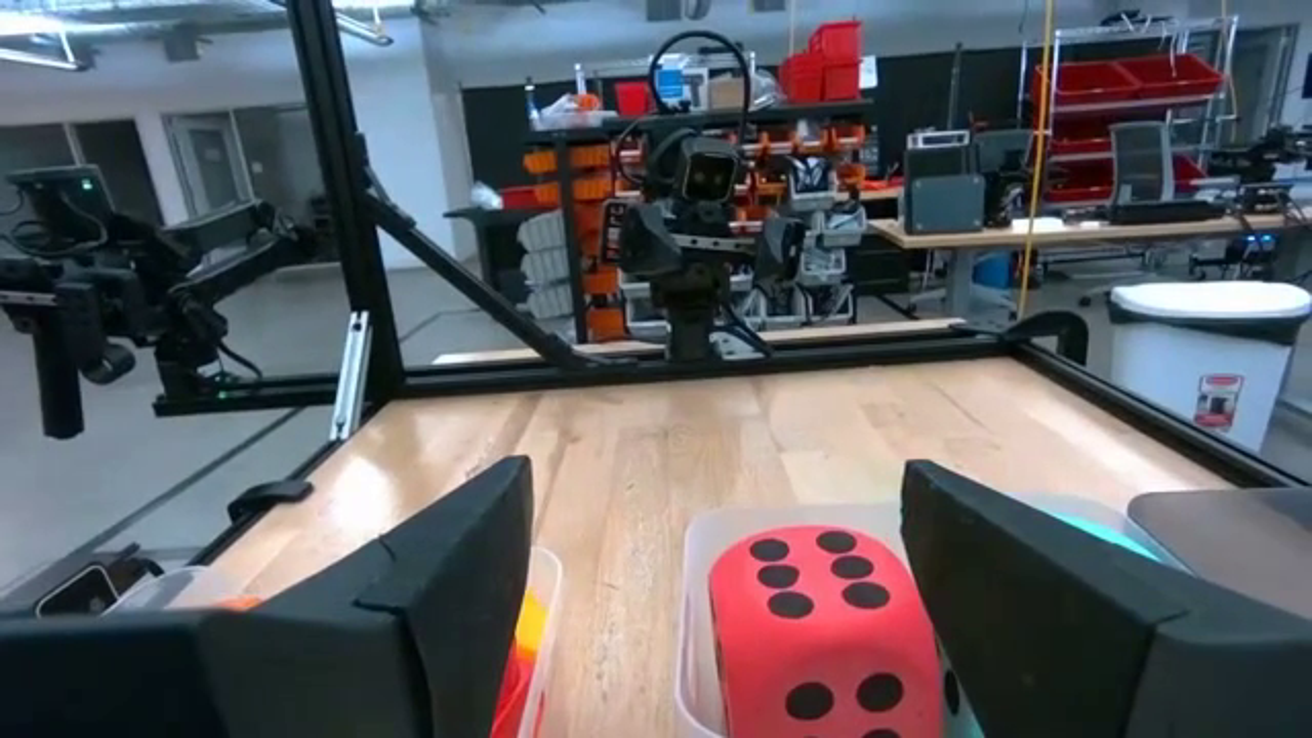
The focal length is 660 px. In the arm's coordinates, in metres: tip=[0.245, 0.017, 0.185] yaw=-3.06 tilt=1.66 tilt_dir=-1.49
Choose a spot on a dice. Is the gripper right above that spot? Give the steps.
Dice: at (827, 659)
Going straight down, the gripper lands: below the picture
Gap right in the picture ~ 0.039 m
Gap up in the picture ~ 0.093 m
Picture right, in the arm's axes = (cos(yaw), sin(yaw)) = (cos(-3.06), sin(-3.06)) = (-0.997, -0.082)
Picture up, in the arm's axes = (-sin(yaw), cos(yaw)) = (0.082, -0.997)
Move = gap right * picture right + gap up * picture up = 0.039 * (-0.997, -0.082) + 0.093 * (0.082, -0.997) = (-0.031, -0.096) m
New position = tip + move = (0.245, 0.017) + (-0.031, -0.096) = (0.214, -0.079) m
Length of the move = sqrt((-0.031)**2 + (-0.096)**2) = 0.101 m
Lined up (within 0.02 m)? 0.101 >= 0.02, so no
